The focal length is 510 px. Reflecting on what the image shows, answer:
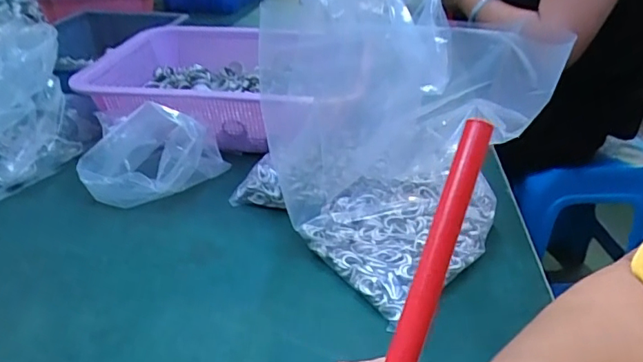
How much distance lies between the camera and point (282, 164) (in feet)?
1.54

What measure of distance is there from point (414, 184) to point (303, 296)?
0.14 meters

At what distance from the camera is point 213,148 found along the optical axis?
526mm

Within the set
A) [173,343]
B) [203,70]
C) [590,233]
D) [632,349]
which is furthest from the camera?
[590,233]

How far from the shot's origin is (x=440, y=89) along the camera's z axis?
35.3cm

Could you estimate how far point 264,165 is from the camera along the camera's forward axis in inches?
18.74

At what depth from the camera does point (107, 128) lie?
0.51m

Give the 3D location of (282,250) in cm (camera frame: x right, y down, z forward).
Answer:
(-3.2, 5.8, 42.4)

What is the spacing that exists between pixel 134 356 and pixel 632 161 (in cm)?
94.2

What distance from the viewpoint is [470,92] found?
36.5cm

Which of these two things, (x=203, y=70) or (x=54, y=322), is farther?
(x=203, y=70)

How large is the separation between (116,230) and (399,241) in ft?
0.82

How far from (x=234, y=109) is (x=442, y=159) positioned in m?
0.22

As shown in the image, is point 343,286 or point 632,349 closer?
point 632,349

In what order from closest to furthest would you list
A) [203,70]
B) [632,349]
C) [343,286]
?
[632,349] < [343,286] < [203,70]

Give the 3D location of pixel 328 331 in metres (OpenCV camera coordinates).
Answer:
(0.005, 0.104, 0.351)

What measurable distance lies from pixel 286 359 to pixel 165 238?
6.59 inches

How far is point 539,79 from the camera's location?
31.4 centimetres

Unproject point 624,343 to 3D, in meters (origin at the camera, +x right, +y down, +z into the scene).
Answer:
(0.147, 0.079, 0.247)

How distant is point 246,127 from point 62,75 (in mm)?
240

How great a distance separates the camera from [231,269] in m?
0.40

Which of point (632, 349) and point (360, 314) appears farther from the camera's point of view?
point (360, 314)

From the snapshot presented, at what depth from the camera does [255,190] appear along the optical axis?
472 mm
